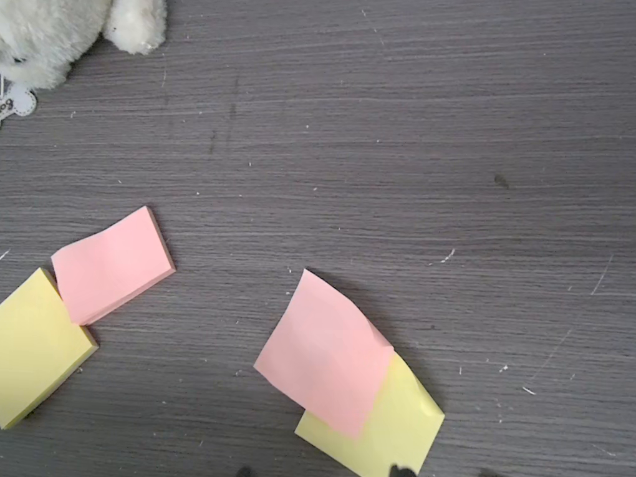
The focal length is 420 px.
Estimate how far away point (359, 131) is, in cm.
30.7
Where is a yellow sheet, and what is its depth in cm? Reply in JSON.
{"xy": [404, 420], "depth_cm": 24.8}
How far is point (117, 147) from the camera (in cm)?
33.6
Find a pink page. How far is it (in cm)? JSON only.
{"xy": [325, 355], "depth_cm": 26.0}
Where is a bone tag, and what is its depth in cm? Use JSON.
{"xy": [18, 100], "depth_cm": 35.6}
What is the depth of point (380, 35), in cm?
32.1
